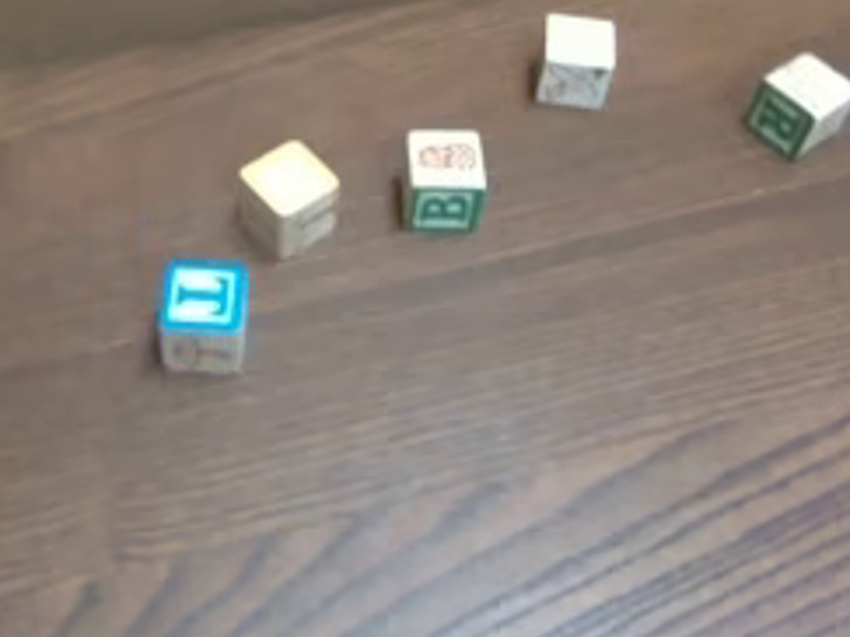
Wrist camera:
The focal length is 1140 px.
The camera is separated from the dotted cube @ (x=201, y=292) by 0.422 meters.
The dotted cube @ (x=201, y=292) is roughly 0.032 meters across.
